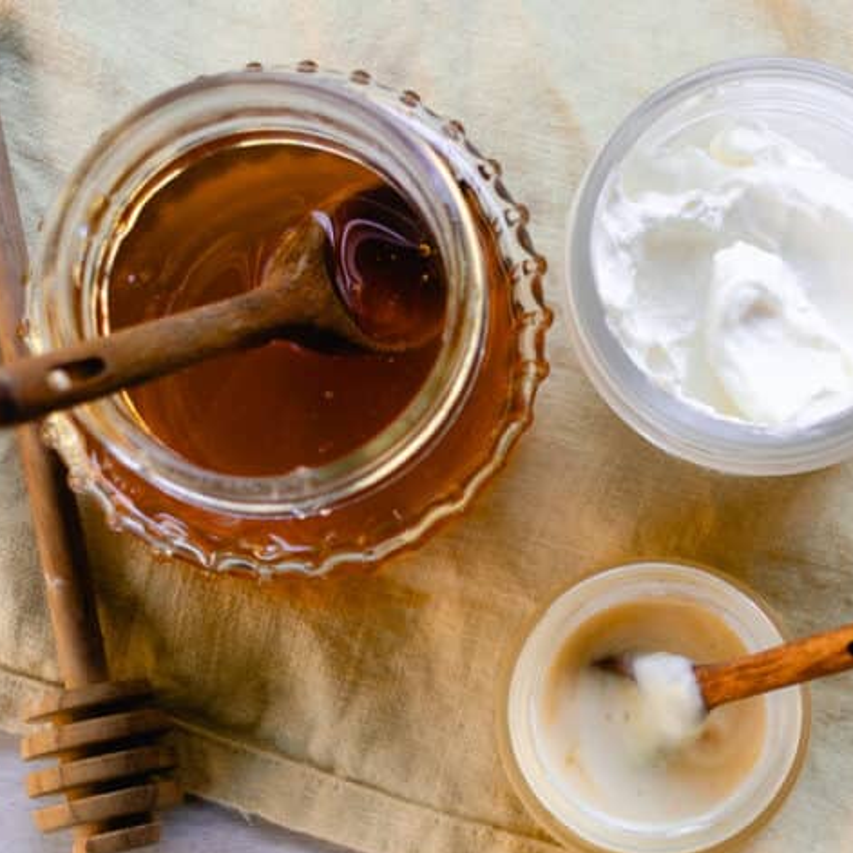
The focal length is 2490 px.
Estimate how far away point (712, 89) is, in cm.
46.1
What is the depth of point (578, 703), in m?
0.474
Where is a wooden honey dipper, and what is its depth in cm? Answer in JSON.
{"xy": [87, 701], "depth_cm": 46.7}
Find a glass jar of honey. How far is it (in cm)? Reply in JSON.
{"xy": [283, 397], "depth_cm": 43.1}
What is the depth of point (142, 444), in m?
0.419
